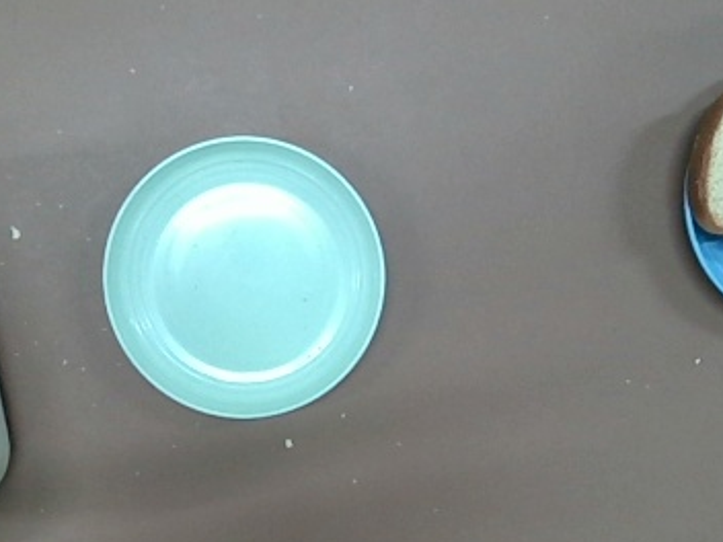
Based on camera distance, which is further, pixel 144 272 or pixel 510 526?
pixel 510 526

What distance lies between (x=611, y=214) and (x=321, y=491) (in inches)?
11.71

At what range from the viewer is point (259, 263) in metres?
0.578

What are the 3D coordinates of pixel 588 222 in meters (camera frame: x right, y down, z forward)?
(0.164, -0.034, 0.609)

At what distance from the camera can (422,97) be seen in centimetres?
59.3

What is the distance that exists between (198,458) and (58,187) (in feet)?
0.740

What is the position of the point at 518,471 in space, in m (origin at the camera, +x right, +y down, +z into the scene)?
(0.119, 0.154, 0.612)

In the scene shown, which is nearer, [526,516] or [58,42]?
[58,42]

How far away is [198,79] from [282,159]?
0.281 ft

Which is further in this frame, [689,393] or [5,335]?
[689,393]

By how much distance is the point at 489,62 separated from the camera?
1.959 feet

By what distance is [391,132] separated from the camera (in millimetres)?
591

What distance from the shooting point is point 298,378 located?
577 mm

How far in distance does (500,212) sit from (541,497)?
8.66 inches

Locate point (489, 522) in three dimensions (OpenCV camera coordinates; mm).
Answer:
(98, 194, 611)

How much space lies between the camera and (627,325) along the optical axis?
0.615 metres

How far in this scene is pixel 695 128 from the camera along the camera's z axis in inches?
24.17

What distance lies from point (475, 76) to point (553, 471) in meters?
0.299

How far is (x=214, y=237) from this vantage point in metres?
0.573

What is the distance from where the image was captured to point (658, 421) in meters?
0.621

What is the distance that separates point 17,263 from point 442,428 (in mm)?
340
